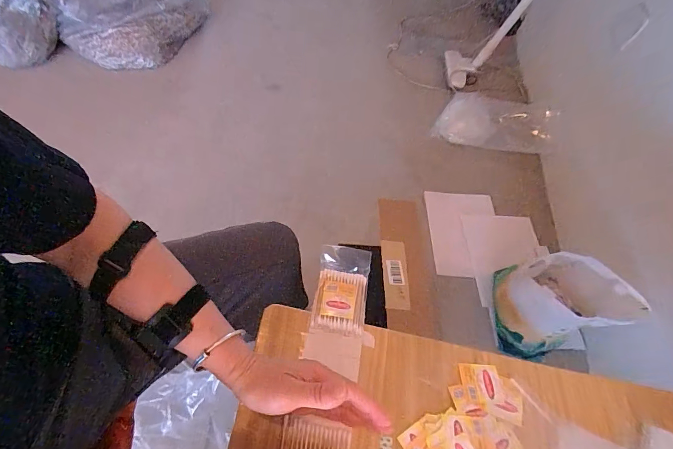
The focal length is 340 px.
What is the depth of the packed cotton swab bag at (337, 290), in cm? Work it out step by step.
Opposite edges: (349, 247), (335, 331)
Actual span ~ 11.4 cm
Span in the image = sqrt((349 - 335)**2 + (331 - 247)**2) = 85 px
Distance from the camera = focal length * actual span / span in the image = 340 * 11.4 / 85 = 45.6 cm
